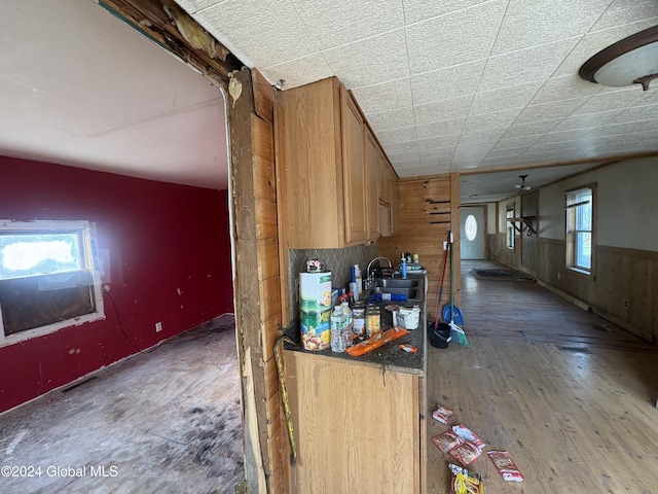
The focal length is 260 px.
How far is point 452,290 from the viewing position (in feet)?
12.0

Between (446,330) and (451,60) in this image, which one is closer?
(451,60)

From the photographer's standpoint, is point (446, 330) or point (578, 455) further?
point (446, 330)

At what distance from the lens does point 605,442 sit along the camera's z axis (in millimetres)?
1754

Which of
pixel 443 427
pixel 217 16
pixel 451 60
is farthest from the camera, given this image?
pixel 443 427

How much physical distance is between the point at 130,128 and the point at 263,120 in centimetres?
129

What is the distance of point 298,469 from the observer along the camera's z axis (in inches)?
52.8

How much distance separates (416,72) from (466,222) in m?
10.7

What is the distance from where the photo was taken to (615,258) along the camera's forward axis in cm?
366

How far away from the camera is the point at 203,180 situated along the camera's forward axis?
3803 mm

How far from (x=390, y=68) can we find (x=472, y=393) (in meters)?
2.62

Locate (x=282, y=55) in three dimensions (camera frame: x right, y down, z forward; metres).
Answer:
(-0.19, -0.77, 1.03)

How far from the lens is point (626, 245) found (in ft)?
11.3

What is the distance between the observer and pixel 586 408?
2.08 meters

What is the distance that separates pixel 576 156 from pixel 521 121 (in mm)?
1714

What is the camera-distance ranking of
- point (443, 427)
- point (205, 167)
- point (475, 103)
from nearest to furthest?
point (475, 103)
point (443, 427)
point (205, 167)

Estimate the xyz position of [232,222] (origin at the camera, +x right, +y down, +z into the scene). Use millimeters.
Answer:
(-448, -113, 1198)

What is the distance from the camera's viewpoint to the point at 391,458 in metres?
1.19

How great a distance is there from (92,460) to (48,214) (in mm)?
2313

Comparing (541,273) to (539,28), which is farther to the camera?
(541,273)

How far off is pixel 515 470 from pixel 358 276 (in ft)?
5.25

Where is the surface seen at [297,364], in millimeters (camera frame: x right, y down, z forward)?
(-161, 606, 1322)

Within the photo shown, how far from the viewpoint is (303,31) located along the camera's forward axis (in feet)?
3.00
